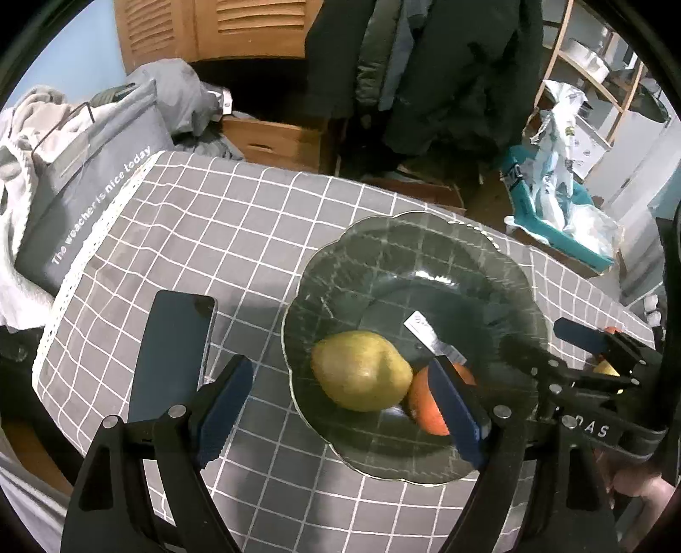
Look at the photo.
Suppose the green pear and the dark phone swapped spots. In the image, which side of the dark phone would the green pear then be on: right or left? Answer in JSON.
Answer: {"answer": "left"}
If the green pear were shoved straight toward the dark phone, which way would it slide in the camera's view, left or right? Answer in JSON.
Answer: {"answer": "left"}
